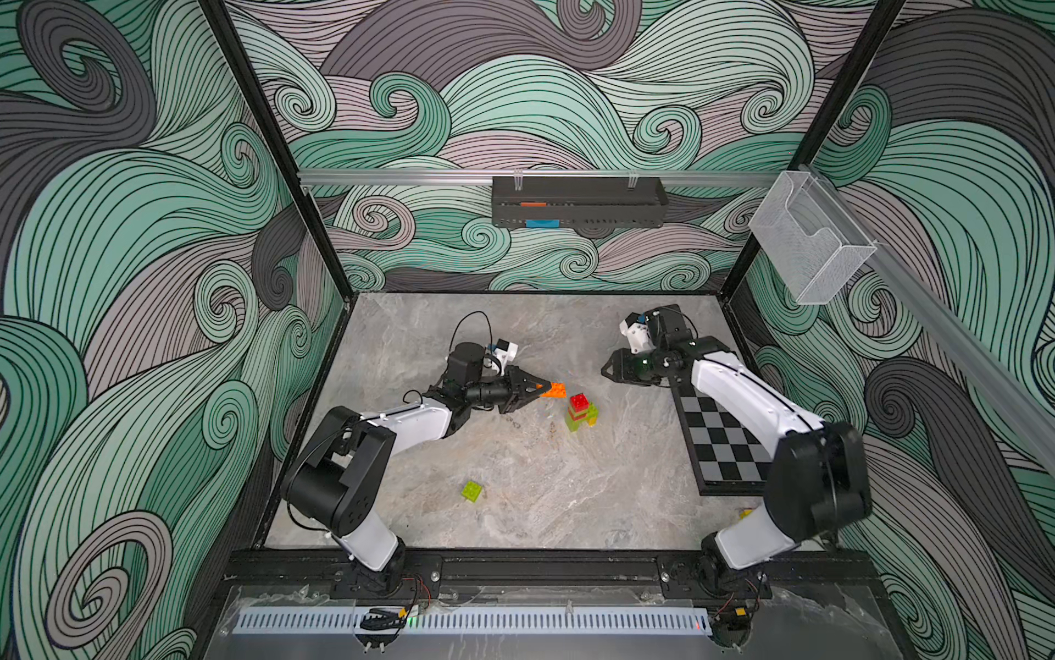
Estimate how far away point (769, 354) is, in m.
1.08
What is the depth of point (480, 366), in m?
0.73
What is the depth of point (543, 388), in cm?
82.3
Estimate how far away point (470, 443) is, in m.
0.93
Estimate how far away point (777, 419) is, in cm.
48.6
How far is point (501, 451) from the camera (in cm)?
91.4
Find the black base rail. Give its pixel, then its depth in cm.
(816, 576), 76.0 cm
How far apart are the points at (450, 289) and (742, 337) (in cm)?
89.6
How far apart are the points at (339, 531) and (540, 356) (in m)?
0.70
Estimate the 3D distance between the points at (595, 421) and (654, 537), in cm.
26.5
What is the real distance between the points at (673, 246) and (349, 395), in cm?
96.9
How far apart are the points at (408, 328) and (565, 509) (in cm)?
64.9
